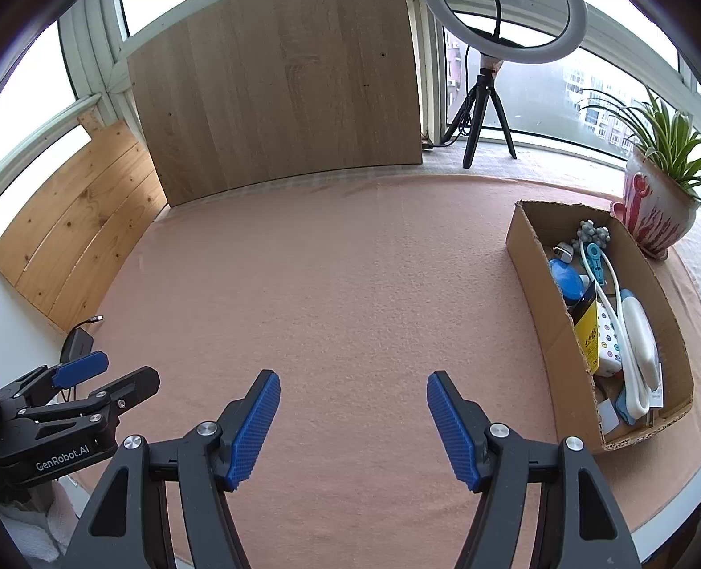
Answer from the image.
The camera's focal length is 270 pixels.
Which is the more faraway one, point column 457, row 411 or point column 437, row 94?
Depth comparison of point column 457, row 411 and point column 437, row 94: the farther is point column 437, row 94.

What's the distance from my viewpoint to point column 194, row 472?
Point column 194, row 472 lies at roughly 2.0 inches from the camera.

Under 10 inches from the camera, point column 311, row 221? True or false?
false

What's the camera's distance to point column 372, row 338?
Measured from the camera, point column 372, row 338 is 9.8 inches away.

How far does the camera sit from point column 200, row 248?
The distance between the camera and point column 200, row 248 comes out to 15.3 inches.

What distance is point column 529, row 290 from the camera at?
Looking through the camera, point column 529, row 290 is about 9.3 inches away.

